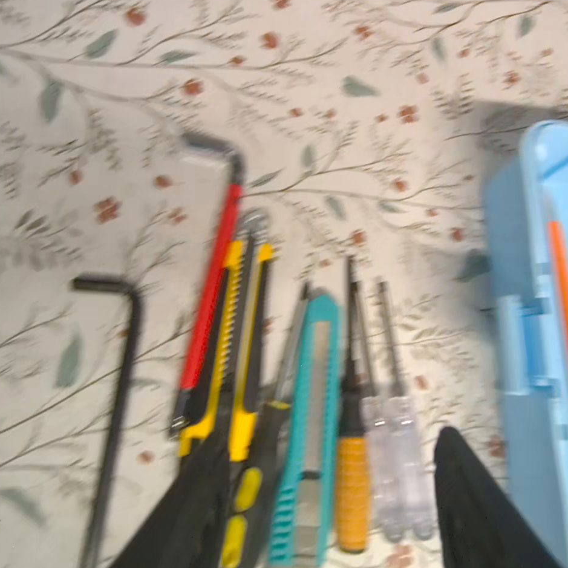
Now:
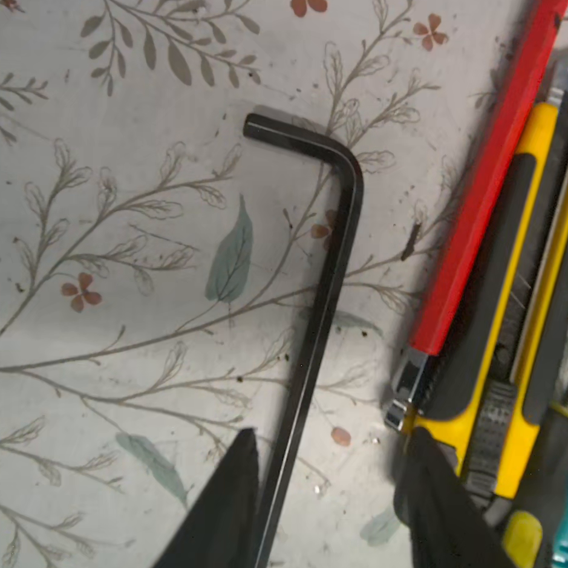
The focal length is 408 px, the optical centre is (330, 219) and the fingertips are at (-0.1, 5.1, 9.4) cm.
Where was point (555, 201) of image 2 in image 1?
[247, 288]
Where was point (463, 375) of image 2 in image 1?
[204, 394]
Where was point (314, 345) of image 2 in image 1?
[122, 400]
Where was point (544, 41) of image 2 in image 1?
[232, 210]
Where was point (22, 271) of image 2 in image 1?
out of view
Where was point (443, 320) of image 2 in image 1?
[193, 367]
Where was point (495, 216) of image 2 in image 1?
[216, 302]
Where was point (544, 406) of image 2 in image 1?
[261, 402]
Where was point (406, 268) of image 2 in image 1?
[178, 343]
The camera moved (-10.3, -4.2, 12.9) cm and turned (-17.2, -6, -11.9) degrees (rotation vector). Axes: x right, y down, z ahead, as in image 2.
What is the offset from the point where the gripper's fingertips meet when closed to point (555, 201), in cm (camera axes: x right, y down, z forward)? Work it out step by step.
Match in image 1: (247, 288)
Lens distortion: small
With the camera's turn undone = (247, 288) rotated by (17.2, 6, 11.9) degrees = (291, 151)
Disparity in x = 291 − 555 = -264 px
Pixels from centre = 291 − 330 = -39 px
Depth = (focal length × move right − pixels from centre × move ahead) / disparity = (408 × (-10.3) − (-39) × 12.9) / (-264) = (-4202.4 − (-503.1)) / (-264) = -3699.3 / (-264) = 14.0 cm
Right of the camera = (x − centre x) × depth / focal length = (555 − 330) × 14.0 / 408 = 7.7 cm
Down from the camera = (y − centre y) × depth / focal length = (201 − 219) × 14.0 / 408 = -0.6 cm
From the fingertips = (right, down, depth) − fingertips = (7.7, -0.6, 14.0) − (-0.1, 5.1, 9.4) = (7.8, -5.7, 4.6) cm
Between the fingers? no
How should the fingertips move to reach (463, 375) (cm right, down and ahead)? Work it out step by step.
Match in image 1: (204, 394)
Lens distortion: small
With the camera's turn undone = (204, 394) rotated by (17.2, 6, 11.9) degrees = (238, 238)
Disparity in x = 238 − 463 = -225 px
Pixels from centre = 238 − 330 = -92 px
Depth = (focal length × move right − pixels from centre × move ahead) / disparity = (408 × (-10.3) − (-92) × 12.9) / (-225) = (-4202.4 − (-1186.8)) / (-225) = -3015.6 / (-225) = 13.4 cm
Right of the camera ≈ 4.3 cm
Down from the camera ≈ 4.8 cm
From the fingertips = (right, down, depth) − fingertips = (4.3, 4.8, 13.4) − (-0.1, 5.1, 9.4) = (4.4, -0.3, 4.0) cm
Between the fingers? no
